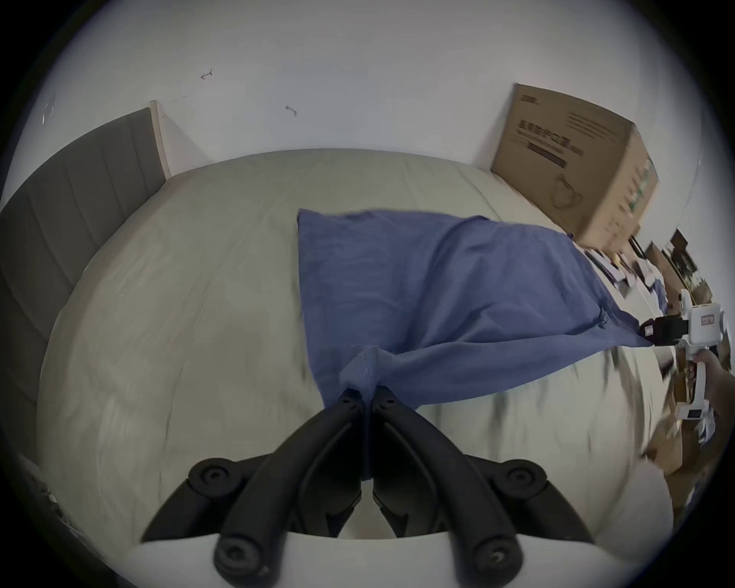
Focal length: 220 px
Please report the distance between the lens and the spot at pixel (463, 270). In centimeters, please. No need to be exact. Answer in a sentence. Answer: The range from the camera to the spot at pixel (463, 270) is 26 centimetres.
I'm trying to figure out if the spot at pixel (183, 347) or the spot at pixel (326, 448) is closer to the camera. Which? Answer in a sentence. Answer: Between the spot at pixel (183, 347) and the spot at pixel (326, 448), the lens is nearest to the spot at pixel (326, 448).
Is it the spot at pixel (285, 299) or the spot at pixel (219, 191) that's closer to the camera? Answer in a sentence. Answer: Of the two, the spot at pixel (285, 299) and the spot at pixel (219, 191), the one nearest the camera is the spot at pixel (285, 299).
closer to camera: the spot at pixel (453, 131) or the spot at pixel (492, 359)? Answer in a sentence. Answer: Of the spot at pixel (453, 131) and the spot at pixel (492, 359), the lower depth value goes to the spot at pixel (492, 359).
How far does the spot at pixel (285, 299) sit from the spot at pixel (463, 270), in centimeters? No need to be exact. Answer in a sentence. Answer: distance from the spot at pixel (463, 270) to the spot at pixel (285, 299) is roughly 22 centimetres
